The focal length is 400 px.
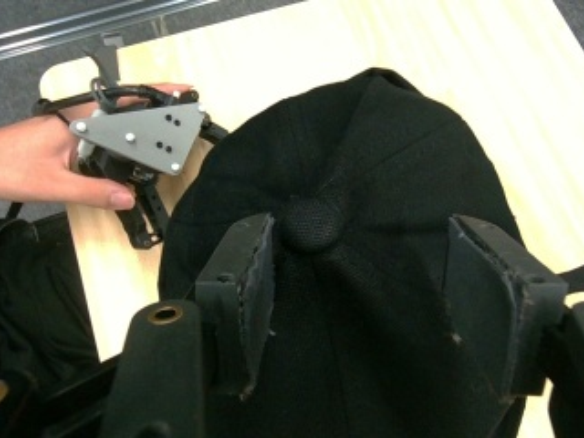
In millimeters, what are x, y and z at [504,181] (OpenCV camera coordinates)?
(224, -40, 400)

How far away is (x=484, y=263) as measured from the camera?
0.08 meters

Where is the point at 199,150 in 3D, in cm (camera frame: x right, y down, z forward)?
(-9.2, -6.9, 41.0)

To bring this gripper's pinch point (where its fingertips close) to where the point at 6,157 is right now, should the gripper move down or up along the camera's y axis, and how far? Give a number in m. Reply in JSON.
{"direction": "up", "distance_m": 0.051}

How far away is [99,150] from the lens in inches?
12.00

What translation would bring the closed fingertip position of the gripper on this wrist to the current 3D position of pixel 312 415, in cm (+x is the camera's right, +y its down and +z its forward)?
(-1.2, 5.4, 1.1)

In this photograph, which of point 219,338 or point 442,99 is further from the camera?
point 442,99

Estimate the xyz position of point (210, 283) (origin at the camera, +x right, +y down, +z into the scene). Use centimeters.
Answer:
(-1.4, 1.2, 7.3)

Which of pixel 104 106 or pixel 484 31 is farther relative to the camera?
pixel 484 31

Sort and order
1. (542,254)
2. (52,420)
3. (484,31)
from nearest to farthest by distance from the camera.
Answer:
1. (52,420)
2. (542,254)
3. (484,31)

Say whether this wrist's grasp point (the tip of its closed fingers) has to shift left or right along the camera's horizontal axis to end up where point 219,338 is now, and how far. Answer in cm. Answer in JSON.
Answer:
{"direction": "left", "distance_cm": 3.2}

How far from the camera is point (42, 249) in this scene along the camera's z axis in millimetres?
483

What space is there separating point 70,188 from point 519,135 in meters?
0.43

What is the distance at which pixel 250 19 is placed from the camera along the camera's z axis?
1.500ft

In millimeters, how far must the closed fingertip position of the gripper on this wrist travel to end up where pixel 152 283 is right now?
310

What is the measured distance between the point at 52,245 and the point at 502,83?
55.6 centimetres

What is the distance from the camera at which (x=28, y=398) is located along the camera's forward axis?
6.0 cm

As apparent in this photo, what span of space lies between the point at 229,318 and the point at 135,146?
0.23m

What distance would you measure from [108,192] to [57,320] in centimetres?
20.6

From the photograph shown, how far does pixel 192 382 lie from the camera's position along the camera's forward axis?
0.180ft

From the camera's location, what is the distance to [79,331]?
43.1cm

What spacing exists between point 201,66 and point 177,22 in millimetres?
907

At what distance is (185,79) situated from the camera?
437 mm

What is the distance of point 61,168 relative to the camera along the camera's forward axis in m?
0.31

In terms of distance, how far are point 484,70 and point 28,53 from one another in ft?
4.14

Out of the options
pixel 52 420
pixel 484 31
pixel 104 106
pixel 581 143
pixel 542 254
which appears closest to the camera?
pixel 52 420

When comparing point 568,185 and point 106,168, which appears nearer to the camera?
point 106,168
